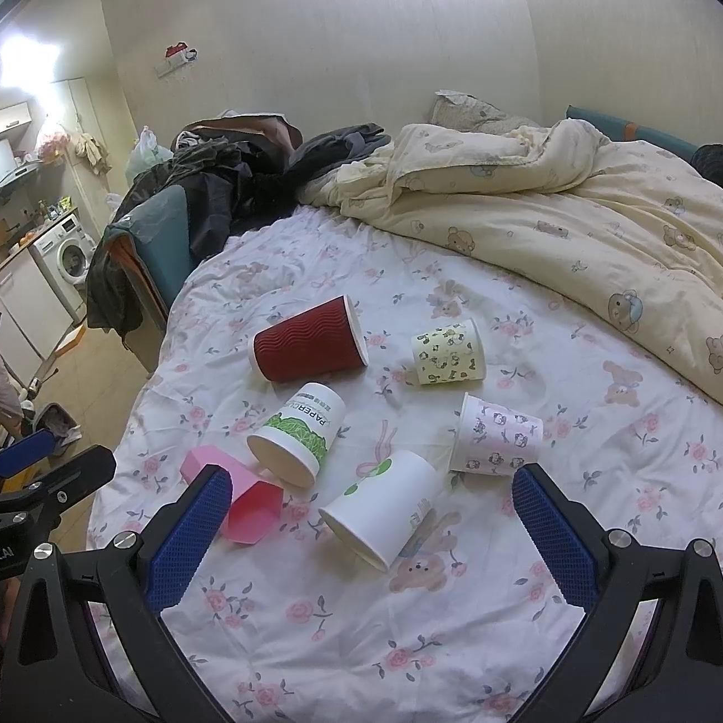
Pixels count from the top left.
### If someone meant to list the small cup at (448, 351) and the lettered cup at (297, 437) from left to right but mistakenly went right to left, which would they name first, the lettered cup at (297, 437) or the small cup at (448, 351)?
the small cup

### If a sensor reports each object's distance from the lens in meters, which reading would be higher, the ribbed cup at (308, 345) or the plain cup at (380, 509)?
the ribbed cup

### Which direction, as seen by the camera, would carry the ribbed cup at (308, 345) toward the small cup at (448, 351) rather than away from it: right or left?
right

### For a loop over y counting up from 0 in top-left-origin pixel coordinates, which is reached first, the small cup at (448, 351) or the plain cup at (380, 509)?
the small cup

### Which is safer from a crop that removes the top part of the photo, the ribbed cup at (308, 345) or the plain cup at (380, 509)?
the plain cup

